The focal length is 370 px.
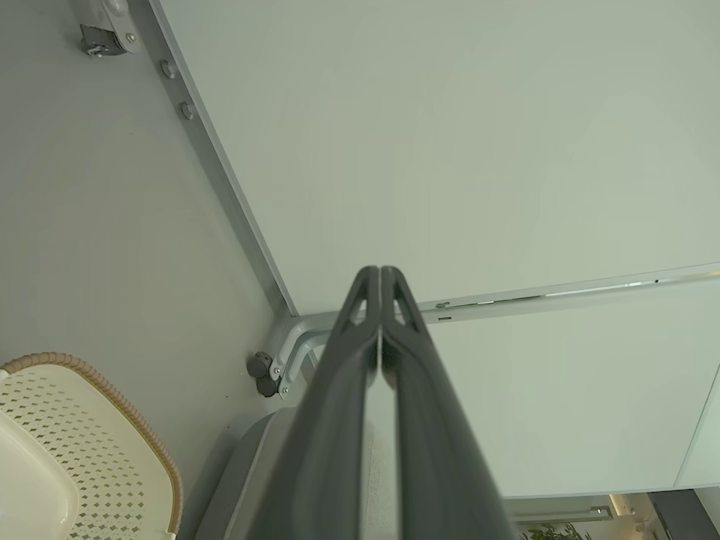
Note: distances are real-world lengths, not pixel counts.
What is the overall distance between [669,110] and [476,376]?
79.2cm

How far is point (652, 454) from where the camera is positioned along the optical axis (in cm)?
120.6

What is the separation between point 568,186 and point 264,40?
66.3 centimetres

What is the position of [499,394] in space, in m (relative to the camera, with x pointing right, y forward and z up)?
(0.432, 1.126, -0.384)

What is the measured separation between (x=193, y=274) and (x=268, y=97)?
0.389 meters

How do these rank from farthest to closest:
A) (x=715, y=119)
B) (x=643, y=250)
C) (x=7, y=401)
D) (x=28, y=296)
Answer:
(x=643, y=250) > (x=715, y=119) > (x=28, y=296) > (x=7, y=401)

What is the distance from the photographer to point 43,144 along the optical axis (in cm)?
50.2

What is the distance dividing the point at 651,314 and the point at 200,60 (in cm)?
117.7

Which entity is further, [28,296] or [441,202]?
[441,202]

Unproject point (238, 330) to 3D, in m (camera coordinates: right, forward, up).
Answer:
(-0.288, 0.893, -0.145)

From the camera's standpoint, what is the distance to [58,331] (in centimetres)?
49.6

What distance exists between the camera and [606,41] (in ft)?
1.921

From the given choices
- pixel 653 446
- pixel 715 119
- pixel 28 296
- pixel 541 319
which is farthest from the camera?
pixel 653 446

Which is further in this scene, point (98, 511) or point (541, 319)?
point (541, 319)

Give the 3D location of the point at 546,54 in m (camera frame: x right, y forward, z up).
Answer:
(0.325, 0.611, 0.376)

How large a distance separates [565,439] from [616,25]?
3.929 ft

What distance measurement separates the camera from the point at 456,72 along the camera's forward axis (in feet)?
2.126

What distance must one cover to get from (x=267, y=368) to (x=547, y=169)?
2.519ft

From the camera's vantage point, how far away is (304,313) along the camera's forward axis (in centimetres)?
103.9

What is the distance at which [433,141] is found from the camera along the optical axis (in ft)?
2.381

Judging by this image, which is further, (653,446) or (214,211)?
(653,446)

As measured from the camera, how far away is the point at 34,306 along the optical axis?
0.472 metres

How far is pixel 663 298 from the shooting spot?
862 millimetres
